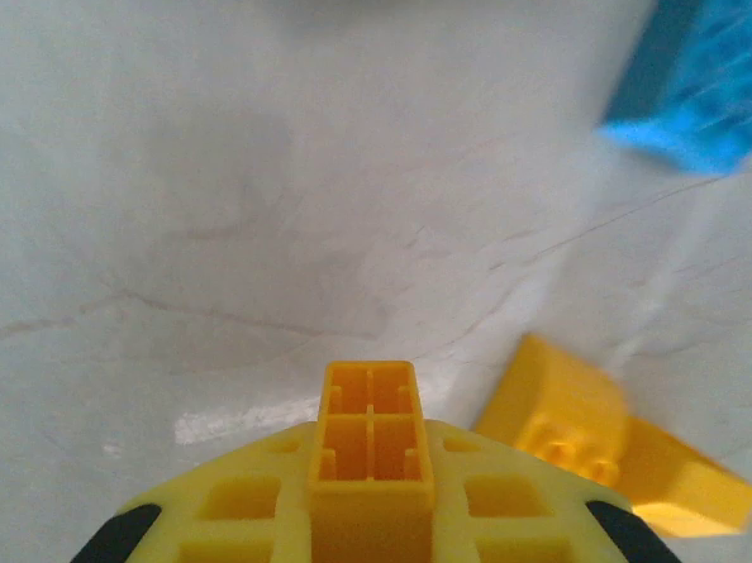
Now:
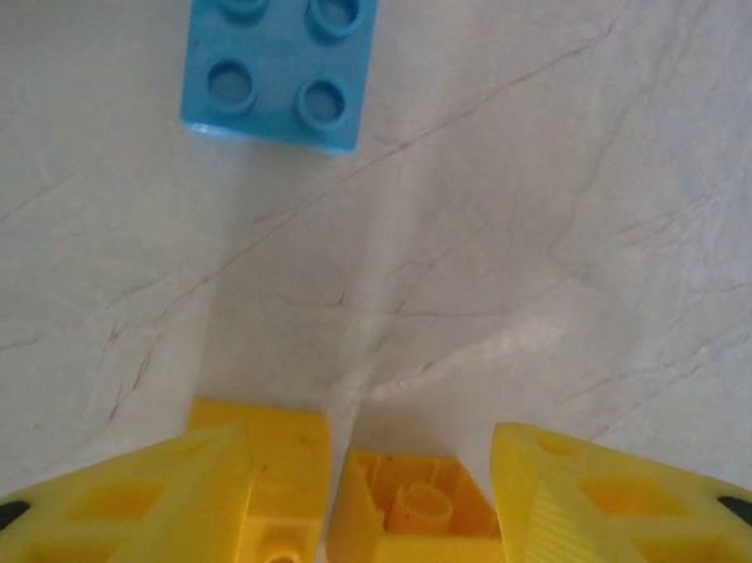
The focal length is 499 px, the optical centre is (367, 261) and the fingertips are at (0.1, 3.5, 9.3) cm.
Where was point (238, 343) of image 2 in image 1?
[570, 295]
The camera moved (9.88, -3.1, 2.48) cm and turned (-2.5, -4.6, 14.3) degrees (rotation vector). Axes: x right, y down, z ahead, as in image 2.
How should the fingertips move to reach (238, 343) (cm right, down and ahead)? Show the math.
Same point in image 1: (570, 295)
Lens distortion: small
Corrected for the turn = (570, 295) rotated by (2.5, 4.6, -14.3) degrees = (618, 216)
Disparity in x = 618 - 238 = 380 px
Pixels from centre = 618 - 367 = 251 px
Depth = (focal length × move right - pixels from centre × move ahead) / disparity = (499 × 9.88 - 251 × 2.48) / 380 = (4930.12 - 622.48) / 380 = 4307.64 / 380 = 11.3 cm
Right of the camera = (x - centre x) × depth / focal length = (238 - 367) × 11.3 / 499 = -2.9 cm
Down from the camera = (y - centre y) × depth / focal length = (343 - 261) × 11.3 / 499 = 1.9 cm
Offset = (right, down, depth) - fingertips = (-2.9, 1.9, 11.3) - (0.1, 3.5, 9.3) = (-3.0, -1.6, 2.0) cm
Between the fingers? no
